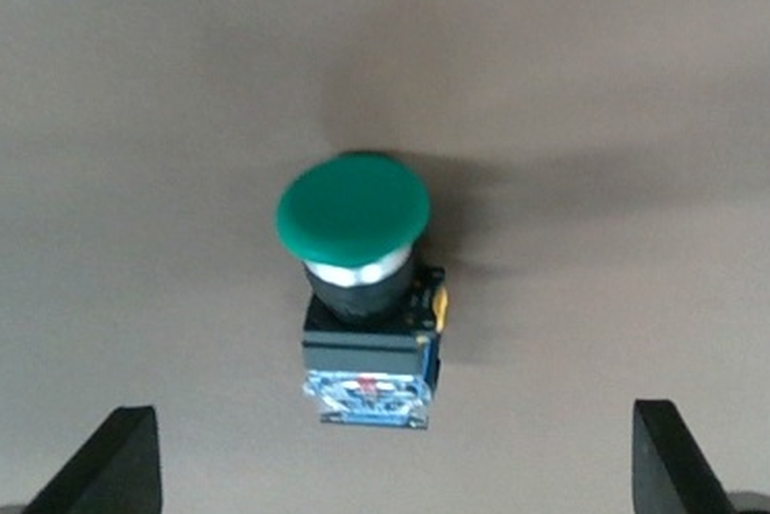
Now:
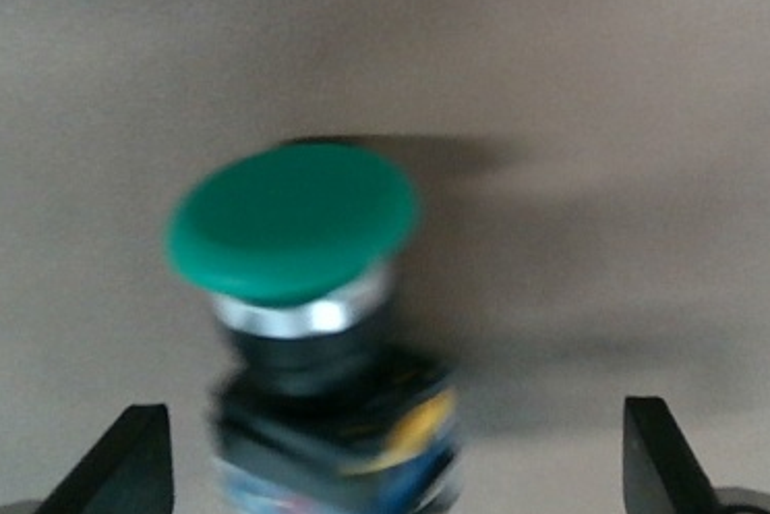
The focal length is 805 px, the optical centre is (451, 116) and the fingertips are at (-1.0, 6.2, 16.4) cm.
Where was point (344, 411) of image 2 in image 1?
[385, 321]
